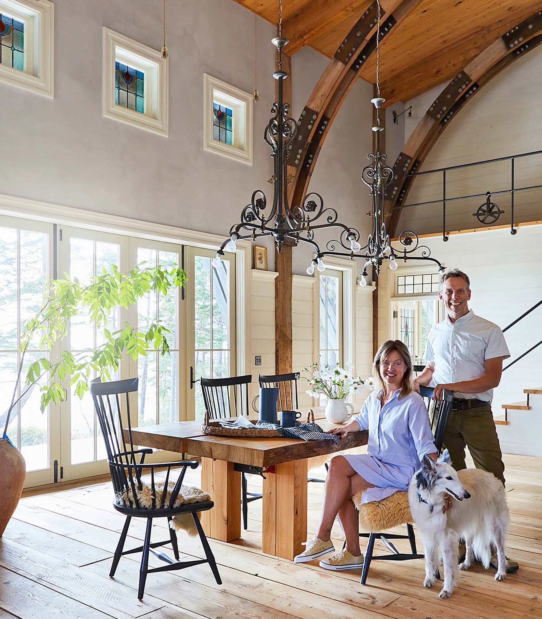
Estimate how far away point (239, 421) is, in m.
3.514
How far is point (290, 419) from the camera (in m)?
3.529
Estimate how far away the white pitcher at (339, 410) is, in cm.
395.9
